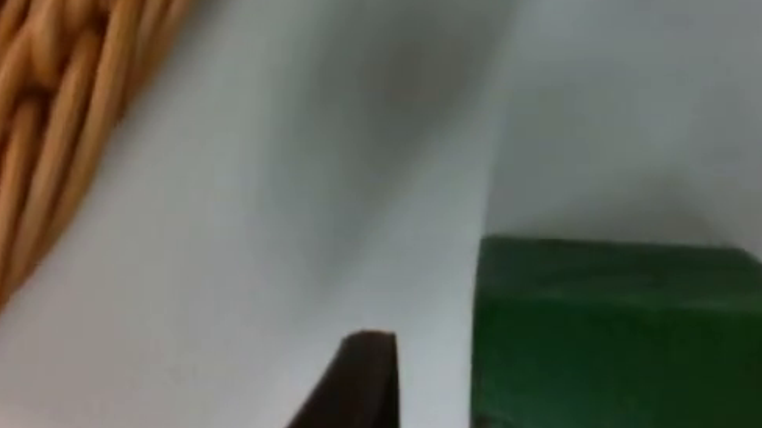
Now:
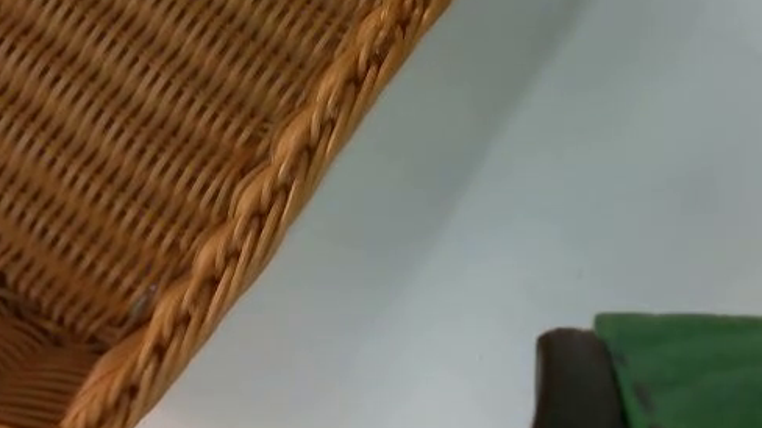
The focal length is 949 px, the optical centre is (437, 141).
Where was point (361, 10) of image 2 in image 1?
out of view
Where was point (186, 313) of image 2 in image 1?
out of view
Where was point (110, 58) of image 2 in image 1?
out of view
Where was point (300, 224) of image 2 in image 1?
[206, 61]
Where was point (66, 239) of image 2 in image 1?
out of view
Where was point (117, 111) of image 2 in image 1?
out of view
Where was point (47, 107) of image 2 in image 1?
out of view
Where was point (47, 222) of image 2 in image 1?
out of view
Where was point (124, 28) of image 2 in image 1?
out of view
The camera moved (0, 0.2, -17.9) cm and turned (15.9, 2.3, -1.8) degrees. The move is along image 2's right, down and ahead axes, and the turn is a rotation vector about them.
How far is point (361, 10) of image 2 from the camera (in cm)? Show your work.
Same point in image 1: out of view, so can't triangulate
Depth by eye ≈ 36.0 cm
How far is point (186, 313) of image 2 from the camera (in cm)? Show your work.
Same point in image 1: out of view, so can't triangulate
Depth by eye ≈ 28.6 cm
